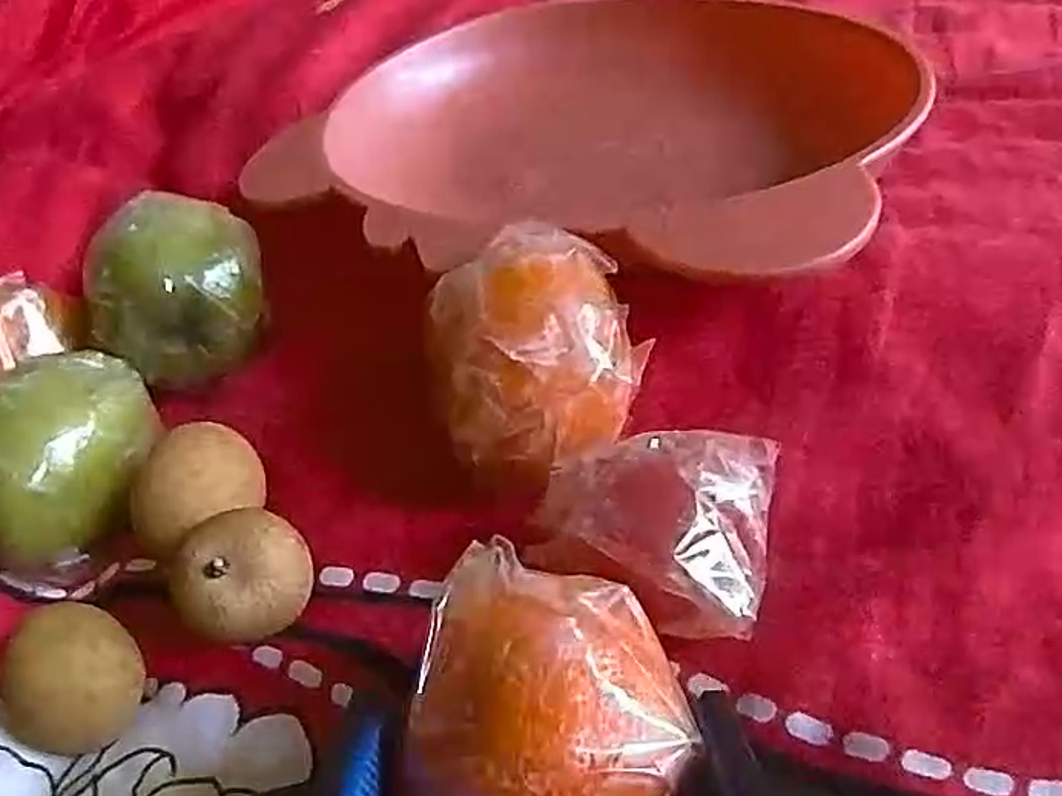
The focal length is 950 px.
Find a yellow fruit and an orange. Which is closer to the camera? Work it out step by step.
Yellow fruit: pixel (204, 468), depth ≈ 16.5 cm
Orange: pixel (553, 724), depth ≈ 10.0 cm
Comparison: 10.0 < 16.5
Closer: orange
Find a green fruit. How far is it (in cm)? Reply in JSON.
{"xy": [169, 275], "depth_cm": 19.1}
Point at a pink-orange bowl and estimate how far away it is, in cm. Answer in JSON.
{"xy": [706, 137], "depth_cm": 23.3}
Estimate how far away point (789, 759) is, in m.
0.118
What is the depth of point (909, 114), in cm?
17.7
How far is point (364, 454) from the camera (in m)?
0.180
